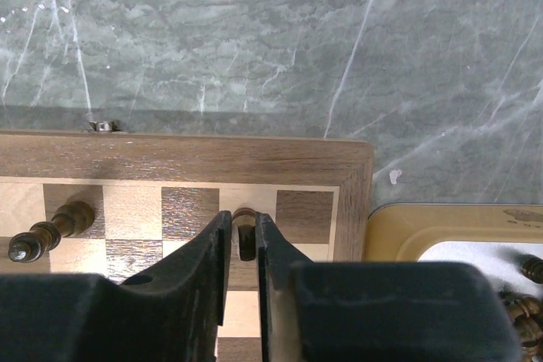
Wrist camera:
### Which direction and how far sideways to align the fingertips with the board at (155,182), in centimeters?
Should be 4.7cm left.

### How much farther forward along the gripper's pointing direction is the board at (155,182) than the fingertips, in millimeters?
I'd say 27mm.

